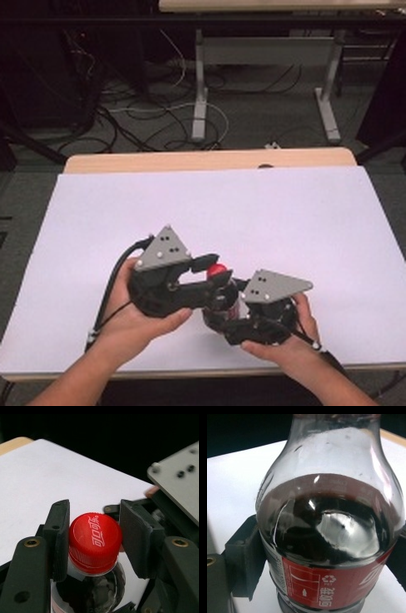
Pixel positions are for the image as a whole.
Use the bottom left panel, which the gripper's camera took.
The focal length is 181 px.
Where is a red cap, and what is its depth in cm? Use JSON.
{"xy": [95, 540], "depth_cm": 9.5}
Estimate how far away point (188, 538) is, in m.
0.11
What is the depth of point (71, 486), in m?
0.47
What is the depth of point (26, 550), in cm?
6.8
